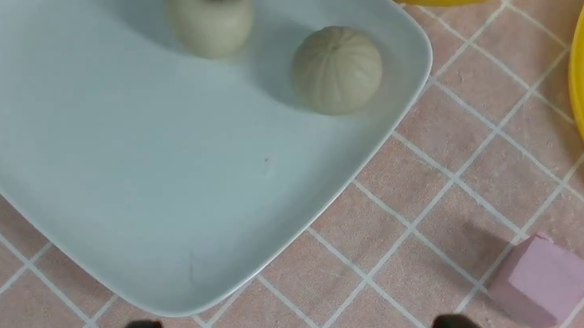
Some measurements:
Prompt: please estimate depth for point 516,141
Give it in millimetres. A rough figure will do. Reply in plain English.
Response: Point 516,141 sits about 438 millimetres away.

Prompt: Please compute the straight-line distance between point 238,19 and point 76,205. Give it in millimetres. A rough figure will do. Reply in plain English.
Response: Around 141 millimetres.

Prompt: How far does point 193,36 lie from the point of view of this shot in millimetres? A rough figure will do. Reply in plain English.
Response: 420 millimetres, roughly.

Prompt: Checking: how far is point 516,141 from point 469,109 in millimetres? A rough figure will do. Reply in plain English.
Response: It's about 33 millimetres.

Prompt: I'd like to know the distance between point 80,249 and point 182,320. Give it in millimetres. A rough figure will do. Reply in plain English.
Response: 67 millimetres

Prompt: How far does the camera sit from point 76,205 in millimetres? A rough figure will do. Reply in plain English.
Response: Somewhere near 404 millimetres.

